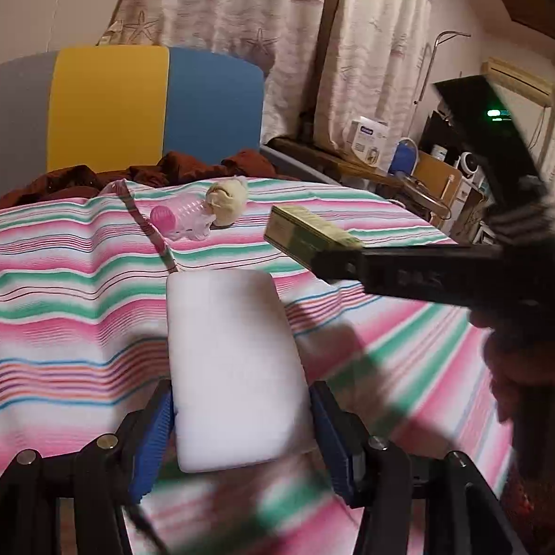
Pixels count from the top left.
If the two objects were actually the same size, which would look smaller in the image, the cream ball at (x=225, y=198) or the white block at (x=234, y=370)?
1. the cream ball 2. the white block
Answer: 1
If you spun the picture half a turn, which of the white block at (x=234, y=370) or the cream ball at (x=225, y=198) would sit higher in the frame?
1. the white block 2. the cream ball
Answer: 1
